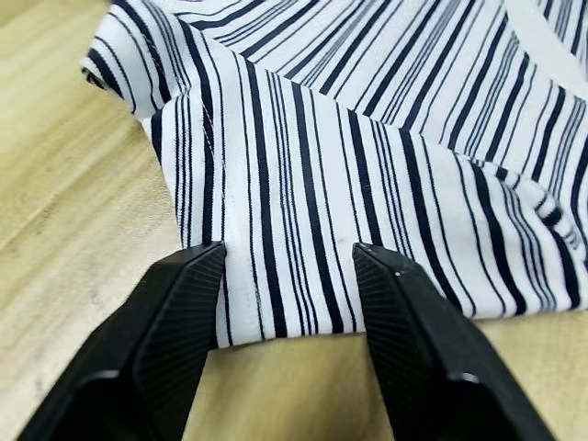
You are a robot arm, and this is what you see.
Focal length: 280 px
the sleeve hem near [275, 302] depth value: 4 in
pixel [299, 289] depth: 4 in
pixel [243, 343] depth: 4 in
sensor-to-pixel [165, 220] distance: 4 in
